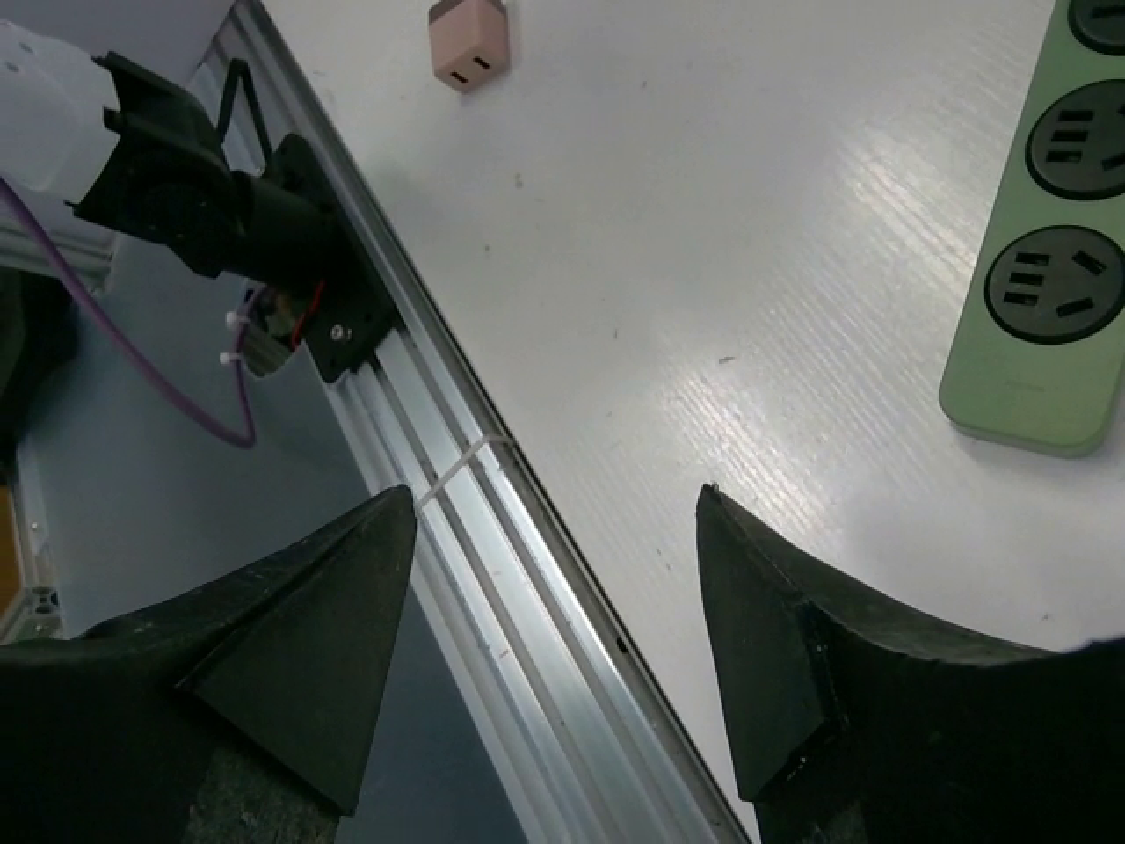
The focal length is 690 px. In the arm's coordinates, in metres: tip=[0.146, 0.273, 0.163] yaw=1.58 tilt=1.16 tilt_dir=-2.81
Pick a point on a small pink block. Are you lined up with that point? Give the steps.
Small pink block: pixel (479, 43)
Where the gripper would land if it went straight down: (794, 522)
Gap right in the image ≈ -0.151 m
Gap up in the image ≈ 0.264 m
Image right, in the arm's axes = (cos(yaw), sin(yaw)) = (cos(1.58), sin(1.58)) = (-0.009, 1.000)
Image up, in the arm's axes = (-sin(yaw), cos(yaw)) = (-1.000, -0.009)
Move = gap right × image right + gap up × image up = -0.151 × (-0.009, 1.000) + 0.264 × (-1.000, -0.009) = (-0.263, -0.153) m
Target = tip + move = (0.146, 0.273) + (-0.263, -0.153) = (-0.117, 0.120) m
Distance to move = √((-0.263)² + (-0.153)²) = 0.304 m
Lined up (within 0.02 m)? 0.304 ≥ 0.02, so no
